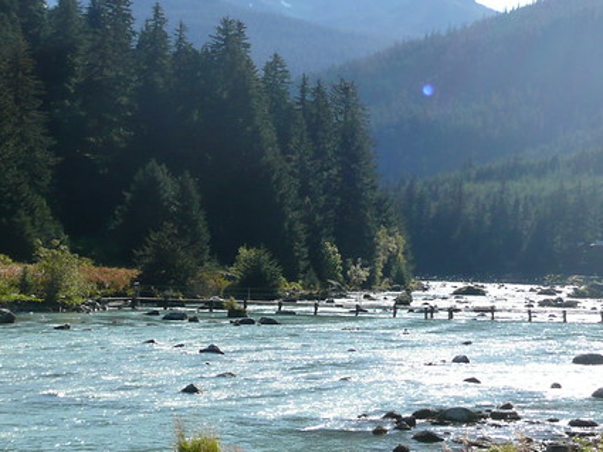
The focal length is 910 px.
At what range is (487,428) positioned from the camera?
66.2 ft

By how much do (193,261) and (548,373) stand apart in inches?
1488

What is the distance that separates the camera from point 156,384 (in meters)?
26.0

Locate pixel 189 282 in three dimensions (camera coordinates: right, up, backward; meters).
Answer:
(-7.86, -4.00, -64.34)

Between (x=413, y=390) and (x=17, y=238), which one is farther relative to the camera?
(x=17, y=238)

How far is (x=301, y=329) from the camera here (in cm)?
4694

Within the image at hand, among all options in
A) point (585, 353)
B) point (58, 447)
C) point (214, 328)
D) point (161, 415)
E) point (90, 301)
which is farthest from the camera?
point (90, 301)

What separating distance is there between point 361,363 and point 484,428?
41.9 feet

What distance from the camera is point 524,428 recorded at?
2032 cm

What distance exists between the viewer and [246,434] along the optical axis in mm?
19276

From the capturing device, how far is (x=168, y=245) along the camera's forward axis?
6306 cm

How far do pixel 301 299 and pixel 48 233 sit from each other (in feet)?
65.0

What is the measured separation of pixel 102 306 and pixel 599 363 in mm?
32281

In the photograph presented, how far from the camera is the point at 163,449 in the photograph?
1762cm

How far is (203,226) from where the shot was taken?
225 ft

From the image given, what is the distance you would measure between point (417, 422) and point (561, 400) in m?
5.89

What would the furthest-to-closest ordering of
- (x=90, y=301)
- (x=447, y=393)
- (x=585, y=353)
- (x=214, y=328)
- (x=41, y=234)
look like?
(x=41, y=234) → (x=90, y=301) → (x=214, y=328) → (x=585, y=353) → (x=447, y=393)

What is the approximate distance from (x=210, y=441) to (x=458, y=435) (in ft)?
21.8

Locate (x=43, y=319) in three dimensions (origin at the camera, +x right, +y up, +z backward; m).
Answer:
(-12.92, -4.70, -46.10)

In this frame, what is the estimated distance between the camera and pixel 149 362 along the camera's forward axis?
31052 millimetres

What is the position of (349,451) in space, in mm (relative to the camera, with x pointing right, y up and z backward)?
(941, -4399, -17628)

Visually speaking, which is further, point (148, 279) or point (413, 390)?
point (148, 279)

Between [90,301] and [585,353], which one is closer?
[585,353]
